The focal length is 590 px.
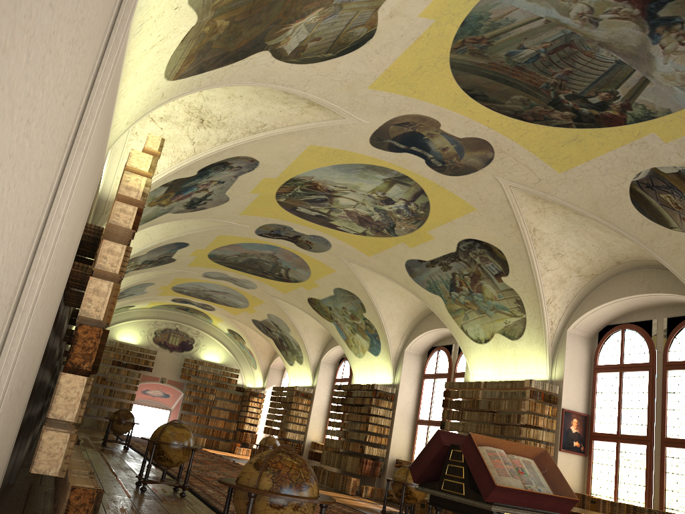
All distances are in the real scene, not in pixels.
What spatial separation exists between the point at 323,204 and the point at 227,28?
30.6ft

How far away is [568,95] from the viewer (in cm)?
949

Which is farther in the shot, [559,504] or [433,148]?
[433,148]

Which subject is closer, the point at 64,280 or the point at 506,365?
the point at 64,280

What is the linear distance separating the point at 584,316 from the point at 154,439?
1035 centimetres

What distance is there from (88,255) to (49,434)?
115 inches

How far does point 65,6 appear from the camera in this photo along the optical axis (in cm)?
209

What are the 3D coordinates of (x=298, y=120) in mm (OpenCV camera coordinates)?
(-808, -2730, 10941)

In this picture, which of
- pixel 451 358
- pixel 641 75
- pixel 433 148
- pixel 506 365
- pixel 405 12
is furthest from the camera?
pixel 451 358

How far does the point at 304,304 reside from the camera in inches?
991

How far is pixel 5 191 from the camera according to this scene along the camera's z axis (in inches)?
80.3

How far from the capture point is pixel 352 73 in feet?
30.3

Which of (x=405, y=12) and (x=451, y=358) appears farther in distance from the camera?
(x=451, y=358)

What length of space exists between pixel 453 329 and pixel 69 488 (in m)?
13.3

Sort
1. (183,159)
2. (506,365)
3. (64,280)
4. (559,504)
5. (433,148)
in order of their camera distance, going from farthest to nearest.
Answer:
(506,365)
(433,148)
(183,159)
(559,504)
(64,280)

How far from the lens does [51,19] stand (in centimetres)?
191

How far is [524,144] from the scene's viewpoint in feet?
36.1

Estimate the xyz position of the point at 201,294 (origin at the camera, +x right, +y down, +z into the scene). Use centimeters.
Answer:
(-714, 127, 2992)

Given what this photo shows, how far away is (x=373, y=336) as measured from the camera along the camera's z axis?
22416mm

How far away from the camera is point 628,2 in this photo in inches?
297

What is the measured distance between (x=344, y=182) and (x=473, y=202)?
120 inches

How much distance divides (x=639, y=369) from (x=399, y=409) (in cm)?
942

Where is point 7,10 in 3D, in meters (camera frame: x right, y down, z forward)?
(-0.78, -0.60, 1.38)
